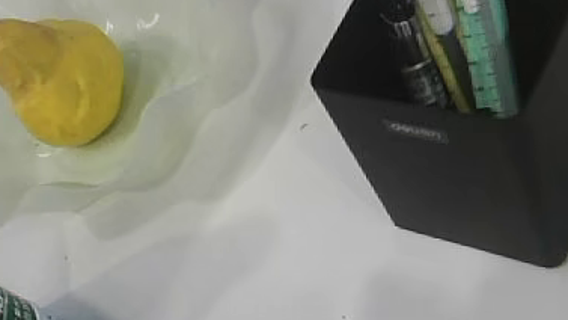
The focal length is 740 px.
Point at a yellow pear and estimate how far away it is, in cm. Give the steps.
Position in the image: (54, 76)
Edges: (52, 20), (52, 144)
Span in pixels = 144 - 20 = 124 px
Physical span ≈ 7.0 cm
Distance = focal length × physical span / span in pixels = 740 × 7.0 / 124 = 41.8 cm
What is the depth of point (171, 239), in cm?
39.2
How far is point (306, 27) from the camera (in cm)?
41.9
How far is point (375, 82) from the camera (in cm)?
27.6
